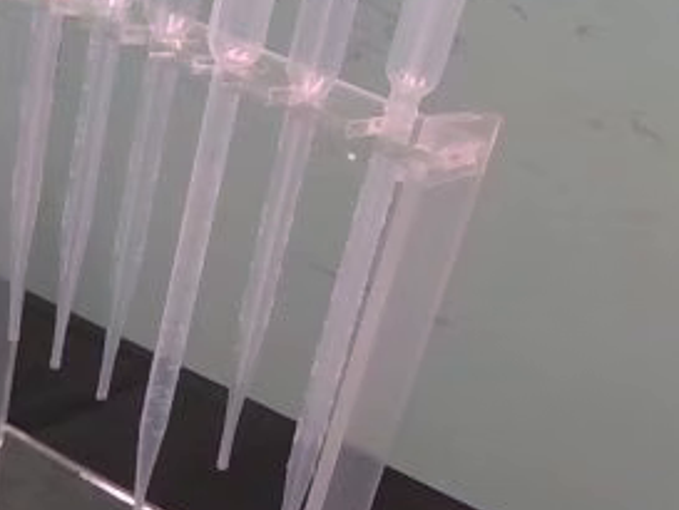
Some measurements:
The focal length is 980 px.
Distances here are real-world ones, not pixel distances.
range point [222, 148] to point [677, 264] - 17 in
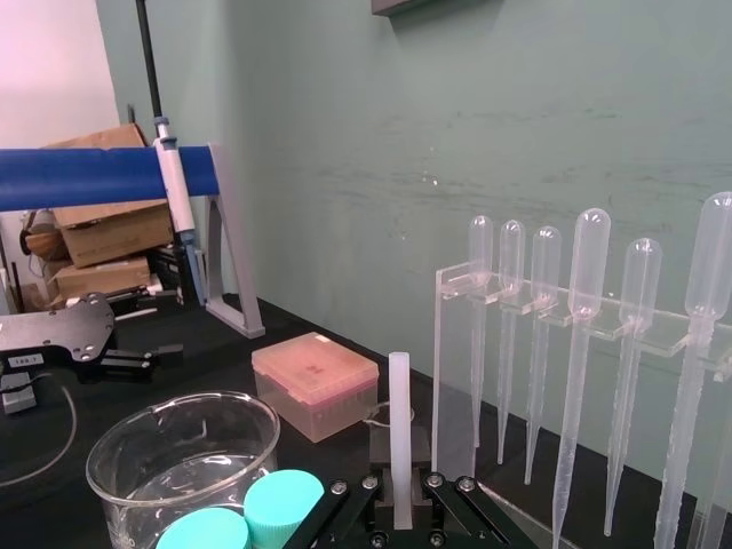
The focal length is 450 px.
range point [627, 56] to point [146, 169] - 24 in
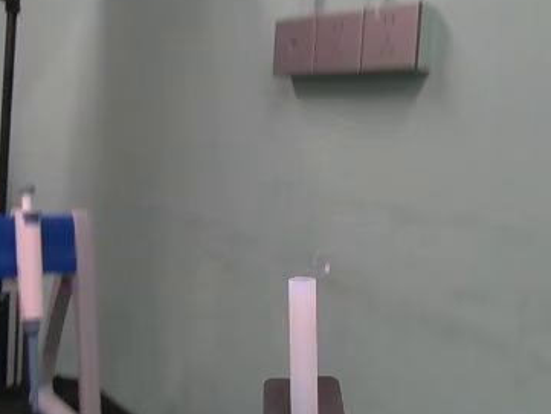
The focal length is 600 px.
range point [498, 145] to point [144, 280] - 32 in
